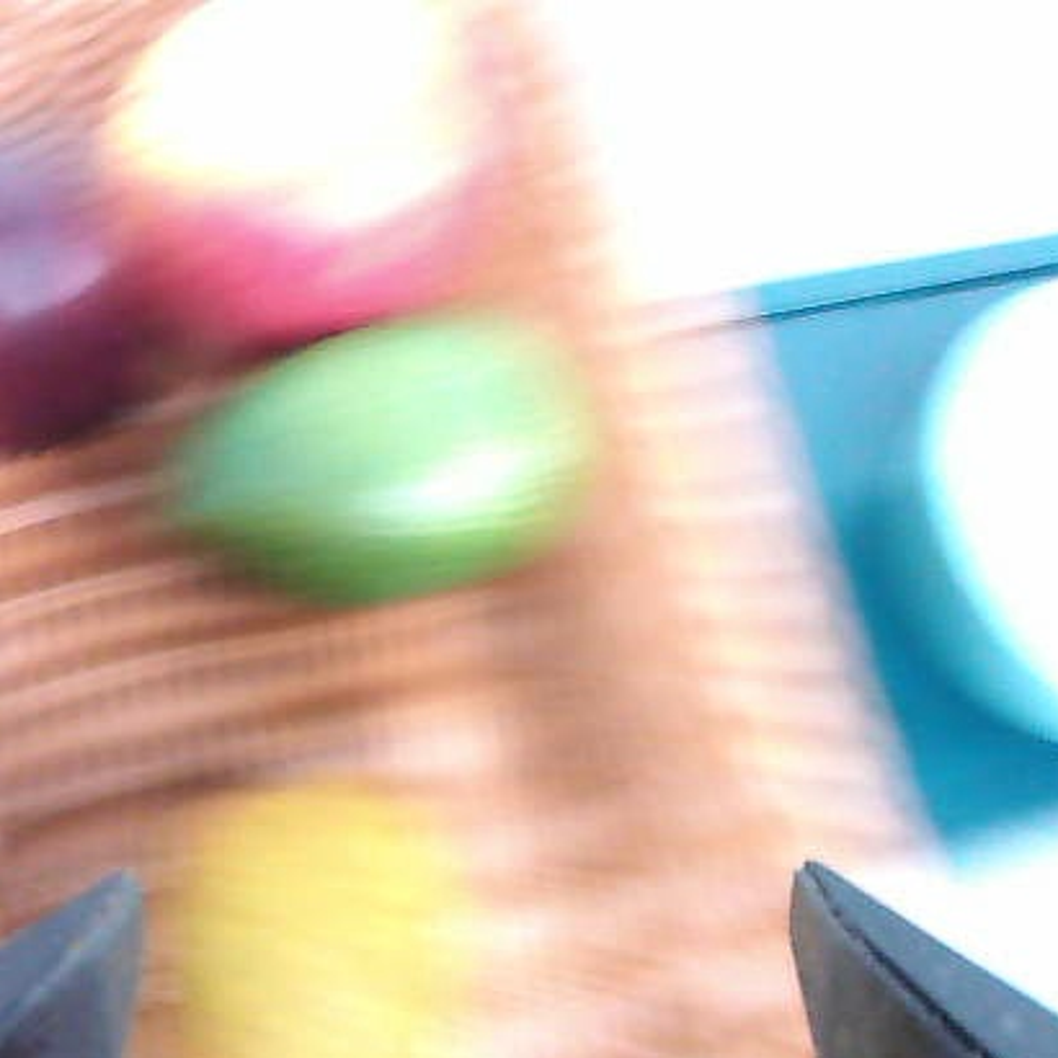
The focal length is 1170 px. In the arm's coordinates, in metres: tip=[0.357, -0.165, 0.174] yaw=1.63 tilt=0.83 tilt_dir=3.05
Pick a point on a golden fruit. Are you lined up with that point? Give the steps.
Golden fruit: at (318, 968)
Where the gripper would land if lowered vertically: (393, 1026)
Offset right in the picture ≈ -0.014 m
Offset up in the picture ≈ 0.009 m
Picture right, in the arm's axes = (cos(yaw), sin(yaw)) = (cos(1.63), sin(1.63)) = (-0.059, 0.998)
Picture up, in the arm's axes = (-sin(yaw), cos(yaw)) = (-0.998, -0.059)
Move = offset right × picture right + offset up × picture up = -0.014 × (-0.059, 0.998) + 0.009 × (-0.998, -0.059) = (-0.008, -0.015) m
Goal = tip + move = (0.357, -0.165) + (-0.008, -0.015) = (0.349, -0.180) m
Distance to move = √((-0.008)² + (-0.015)²) = 0.017 m
Lined up (within 0.02 m)? 0.017 < 0.02, so yes
